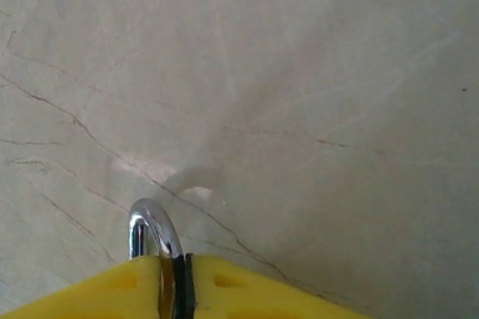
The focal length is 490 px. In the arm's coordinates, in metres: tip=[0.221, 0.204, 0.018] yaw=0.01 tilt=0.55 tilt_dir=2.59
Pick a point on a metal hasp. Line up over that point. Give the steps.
Metal hasp: at (150, 222)
Spot straight below the gripper: (196, 258)
Offset right in the image ≈ -0.009 m
Offset up in the image ≈ 0.007 m
Image right, in the arm's axes = (cos(yaw), sin(yaw)) = (cos(0.01), sin(0.01)) = (1.000, 0.010)
Image up, in the arm's axes = (-sin(yaw), cos(yaw)) = (-0.010, 1.000)
Move = offset right × image right + offset up × image up = -0.009 × (1.000, 0.010) + 0.007 × (-0.010, 1.000) = (-0.009, 0.007) m
Target = tip + move = (0.221, 0.204) + (-0.009, 0.007) = (0.212, 0.211) m
Length of the move = √((-0.009)² + 0.007²) = 0.011 m
Lined up before the move (within 0.02 m)? 0.011 < 0.02, so yes
